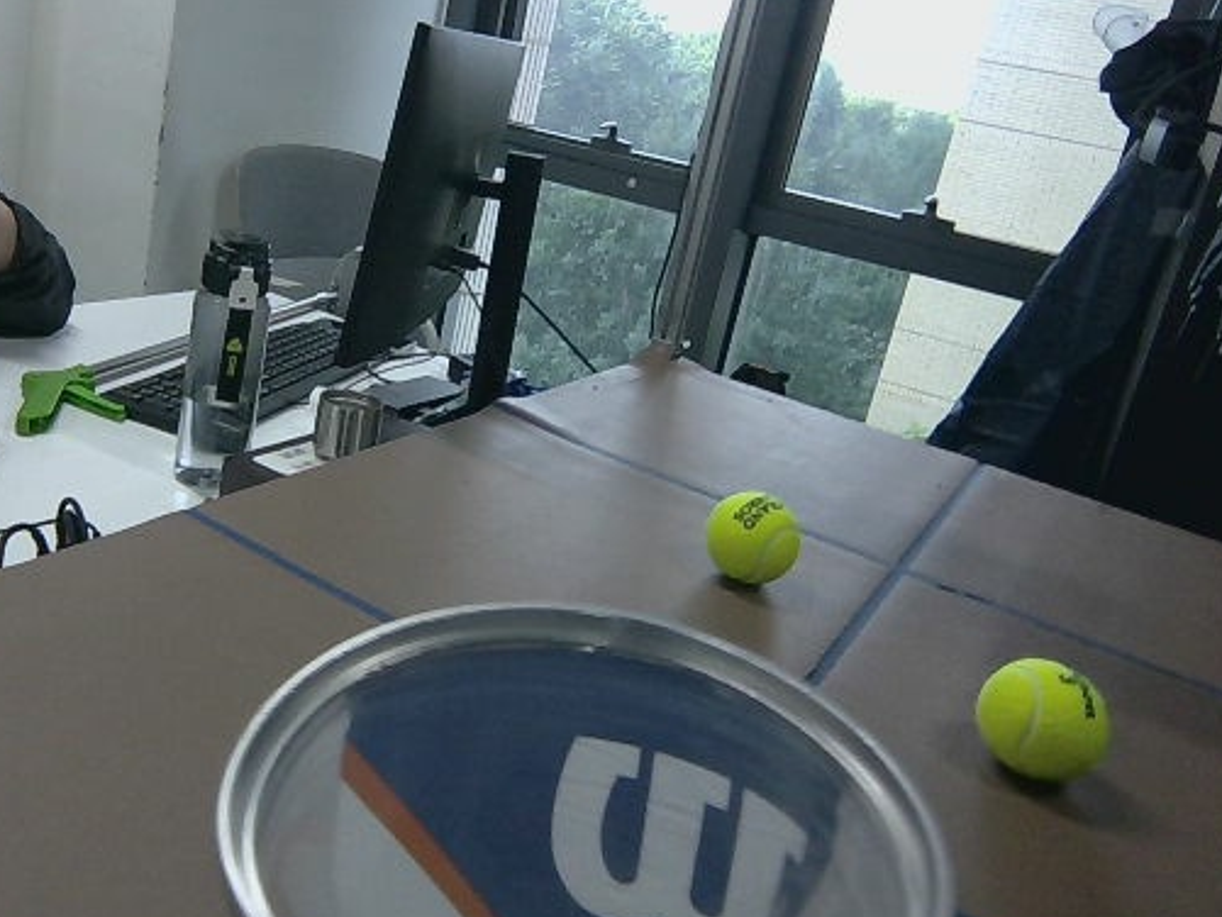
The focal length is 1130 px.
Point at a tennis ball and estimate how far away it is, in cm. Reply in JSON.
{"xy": [1045, 723], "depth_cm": 62.5}
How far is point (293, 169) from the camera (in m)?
2.55
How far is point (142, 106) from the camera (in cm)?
232.1
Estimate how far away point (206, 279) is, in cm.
100.3
